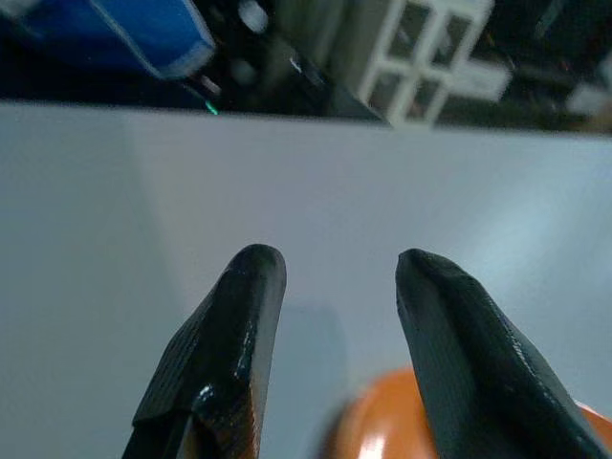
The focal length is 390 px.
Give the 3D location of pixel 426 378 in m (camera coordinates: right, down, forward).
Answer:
(0.023, 0.030, 0.077)

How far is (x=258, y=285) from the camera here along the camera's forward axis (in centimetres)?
7.5

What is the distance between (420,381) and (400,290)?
0.025 m

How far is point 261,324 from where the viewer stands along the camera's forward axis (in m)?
0.069

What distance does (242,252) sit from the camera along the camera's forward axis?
0.291ft

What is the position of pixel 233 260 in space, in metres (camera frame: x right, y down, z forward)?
(-0.017, 0.006, 0.085)

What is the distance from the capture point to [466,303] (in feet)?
0.229

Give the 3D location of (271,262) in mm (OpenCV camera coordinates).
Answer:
(-9, 7, 86)

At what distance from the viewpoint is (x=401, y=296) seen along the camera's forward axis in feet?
0.324

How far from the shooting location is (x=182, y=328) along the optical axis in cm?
6.9

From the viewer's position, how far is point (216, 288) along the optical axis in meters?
0.075

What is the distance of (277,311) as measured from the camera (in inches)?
3.36

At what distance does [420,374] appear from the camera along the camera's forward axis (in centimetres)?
8.2
